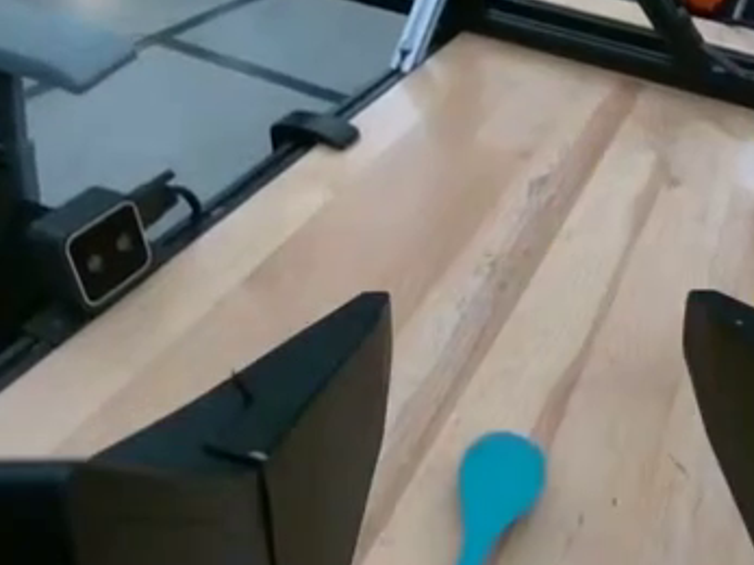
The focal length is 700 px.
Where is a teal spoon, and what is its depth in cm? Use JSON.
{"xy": [500, 483], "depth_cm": 29.5}
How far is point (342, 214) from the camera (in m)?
0.441
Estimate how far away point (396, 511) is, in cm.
28.7
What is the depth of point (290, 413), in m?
0.067
